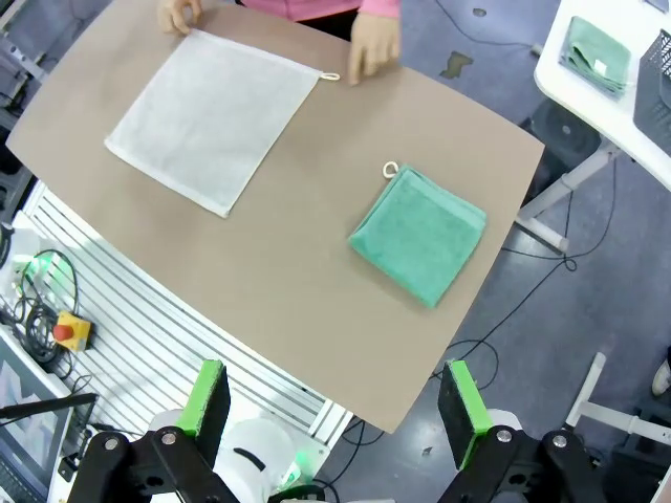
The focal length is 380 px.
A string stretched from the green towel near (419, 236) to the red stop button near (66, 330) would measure 76.0 cm.
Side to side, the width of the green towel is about 17.3 cm.
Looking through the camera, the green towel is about 59.2 cm away.
